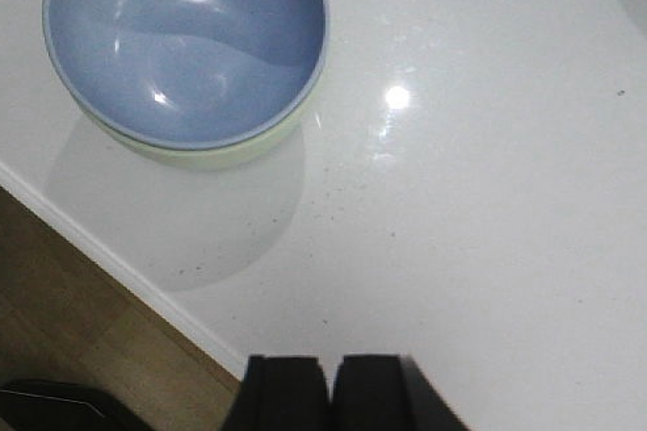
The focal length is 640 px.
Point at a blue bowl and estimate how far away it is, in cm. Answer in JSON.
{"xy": [184, 34], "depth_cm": 36.6}
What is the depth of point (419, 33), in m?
0.40
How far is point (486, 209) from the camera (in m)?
0.36
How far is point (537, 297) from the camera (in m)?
0.34
